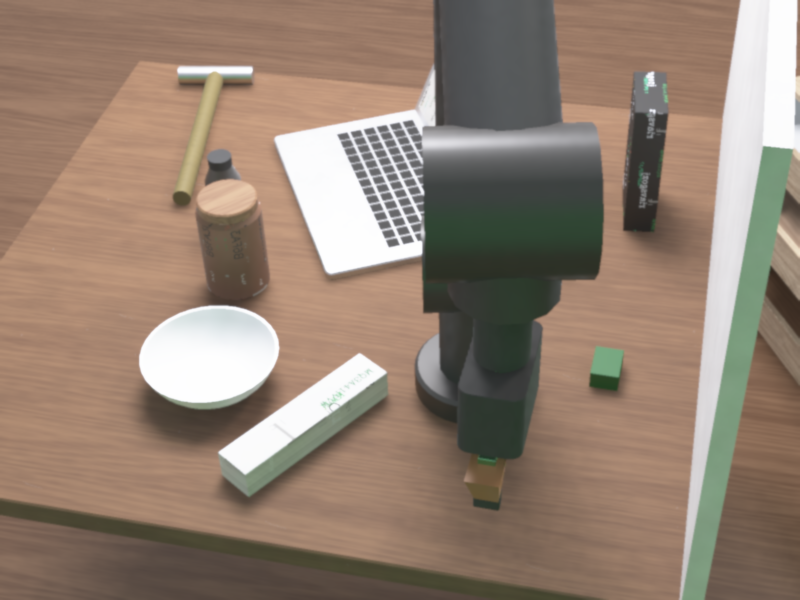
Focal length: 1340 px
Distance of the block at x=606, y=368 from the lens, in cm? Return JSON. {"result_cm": 149}
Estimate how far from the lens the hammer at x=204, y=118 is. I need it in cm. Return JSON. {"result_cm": 189}
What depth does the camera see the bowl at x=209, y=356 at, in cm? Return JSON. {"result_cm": 155}
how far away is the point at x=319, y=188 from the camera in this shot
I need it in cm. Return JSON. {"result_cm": 178}
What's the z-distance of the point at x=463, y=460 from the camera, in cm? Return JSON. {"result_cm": 143}
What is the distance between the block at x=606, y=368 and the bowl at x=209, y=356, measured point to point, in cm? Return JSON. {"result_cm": 46}
